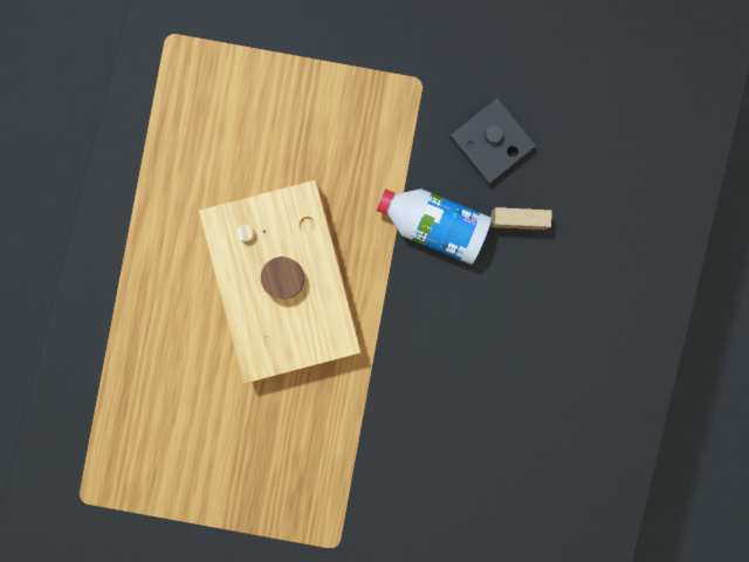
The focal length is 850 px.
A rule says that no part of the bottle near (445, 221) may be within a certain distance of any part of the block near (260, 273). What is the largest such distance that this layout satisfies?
roughly 63 mm
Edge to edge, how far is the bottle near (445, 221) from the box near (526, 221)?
roughly 5 mm
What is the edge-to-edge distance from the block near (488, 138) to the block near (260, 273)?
roughly 179 mm
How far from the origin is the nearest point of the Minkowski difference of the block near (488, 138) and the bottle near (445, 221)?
roughly 42 mm
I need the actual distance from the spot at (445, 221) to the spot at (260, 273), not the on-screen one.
roughly 232 mm
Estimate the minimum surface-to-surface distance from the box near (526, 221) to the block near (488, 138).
roughly 33 mm
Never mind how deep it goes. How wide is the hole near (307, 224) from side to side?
roughly 20 mm
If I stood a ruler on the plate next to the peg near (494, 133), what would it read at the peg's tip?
roughly 16 mm
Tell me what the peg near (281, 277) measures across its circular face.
roughly 50 mm
